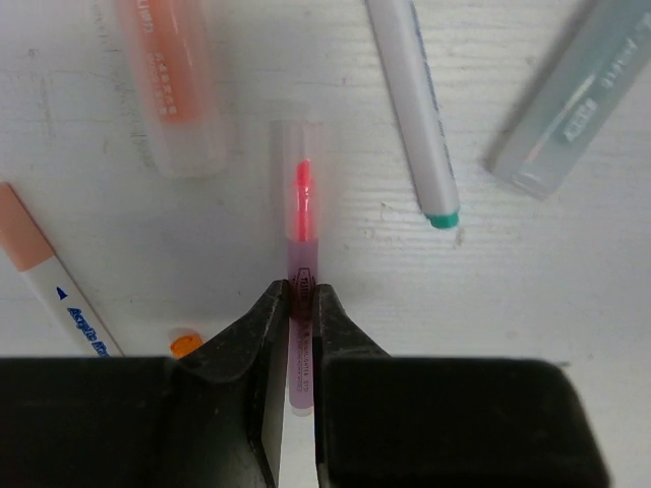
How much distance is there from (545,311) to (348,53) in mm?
131

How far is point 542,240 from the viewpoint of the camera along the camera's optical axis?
0.155 meters

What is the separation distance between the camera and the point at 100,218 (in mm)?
146

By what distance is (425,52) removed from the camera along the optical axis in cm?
12.8

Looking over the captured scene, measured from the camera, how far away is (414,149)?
0.444 feet

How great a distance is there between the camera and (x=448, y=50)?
0.420 feet

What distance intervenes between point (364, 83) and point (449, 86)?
0.093 feet

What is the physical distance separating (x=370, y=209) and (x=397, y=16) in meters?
0.063

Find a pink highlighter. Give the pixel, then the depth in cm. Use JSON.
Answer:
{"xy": [297, 219], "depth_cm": 14.3}

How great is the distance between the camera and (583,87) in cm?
12.2

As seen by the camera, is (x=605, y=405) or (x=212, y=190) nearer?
(x=212, y=190)

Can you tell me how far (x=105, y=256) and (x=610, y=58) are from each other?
0.600ft

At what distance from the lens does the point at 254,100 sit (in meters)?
0.132

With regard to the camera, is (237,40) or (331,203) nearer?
(237,40)

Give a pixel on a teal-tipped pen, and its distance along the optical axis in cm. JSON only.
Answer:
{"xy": [419, 122], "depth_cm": 13.0}

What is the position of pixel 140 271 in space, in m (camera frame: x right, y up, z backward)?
(-0.069, -0.009, -0.155)

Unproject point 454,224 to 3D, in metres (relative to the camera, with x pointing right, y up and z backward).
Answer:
(0.048, 0.008, -0.142)

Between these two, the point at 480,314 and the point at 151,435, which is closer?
the point at 151,435

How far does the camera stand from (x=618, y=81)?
0.400 feet

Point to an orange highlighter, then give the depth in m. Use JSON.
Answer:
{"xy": [173, 86], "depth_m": 0.118}
